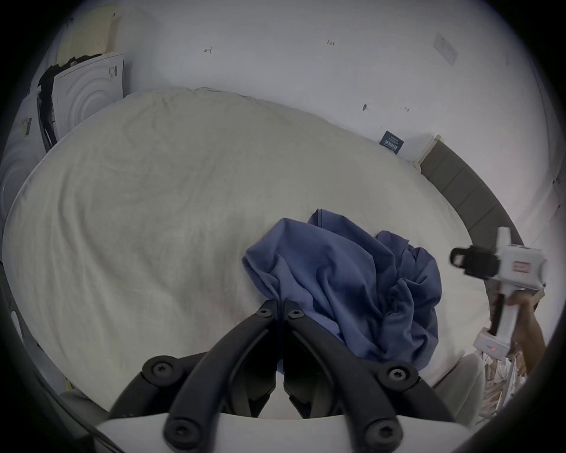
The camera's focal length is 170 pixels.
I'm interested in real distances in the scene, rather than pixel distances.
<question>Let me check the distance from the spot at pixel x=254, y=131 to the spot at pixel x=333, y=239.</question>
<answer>38cm</answer>
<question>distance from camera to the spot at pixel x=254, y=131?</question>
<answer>42cm</answer>
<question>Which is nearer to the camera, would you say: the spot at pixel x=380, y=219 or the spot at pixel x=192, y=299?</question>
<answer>the spot at pixel x=192, y=299</answer>
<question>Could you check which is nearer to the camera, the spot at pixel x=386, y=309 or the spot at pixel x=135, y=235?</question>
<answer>the spot at pixel x=135, y=235</answer>
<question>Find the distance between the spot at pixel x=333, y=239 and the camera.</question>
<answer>21cm</answer>
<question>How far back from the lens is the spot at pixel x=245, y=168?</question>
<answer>30cm</answer>
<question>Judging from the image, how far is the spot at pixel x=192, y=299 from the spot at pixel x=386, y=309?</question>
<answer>26cm</answer>
